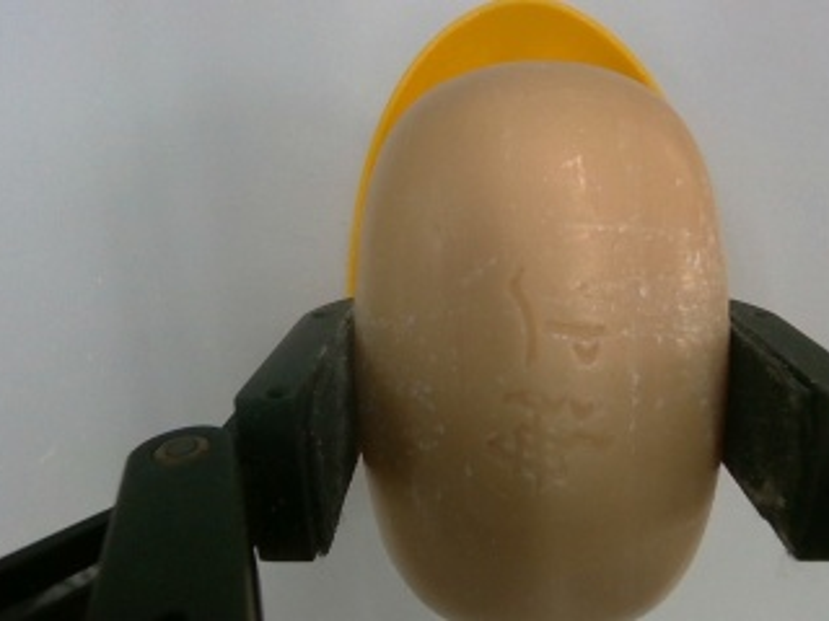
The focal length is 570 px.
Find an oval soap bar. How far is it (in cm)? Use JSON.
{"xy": [540, 311], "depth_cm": 6.6}
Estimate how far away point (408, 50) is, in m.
0.166
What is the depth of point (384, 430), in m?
0.076
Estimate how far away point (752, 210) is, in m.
0.175
